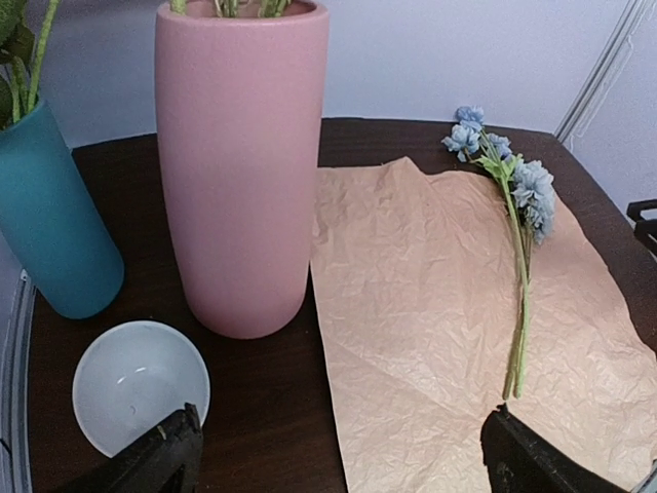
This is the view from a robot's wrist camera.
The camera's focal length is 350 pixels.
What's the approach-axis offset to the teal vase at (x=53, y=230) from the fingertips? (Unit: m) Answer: 0.128 m
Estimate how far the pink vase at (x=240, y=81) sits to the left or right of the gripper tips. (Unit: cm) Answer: 4.4 cm left
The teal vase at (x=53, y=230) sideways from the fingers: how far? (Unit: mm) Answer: 224 mm left
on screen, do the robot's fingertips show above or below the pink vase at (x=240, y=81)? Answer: below
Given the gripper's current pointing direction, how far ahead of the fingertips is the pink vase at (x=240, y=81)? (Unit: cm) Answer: 8.7 cm
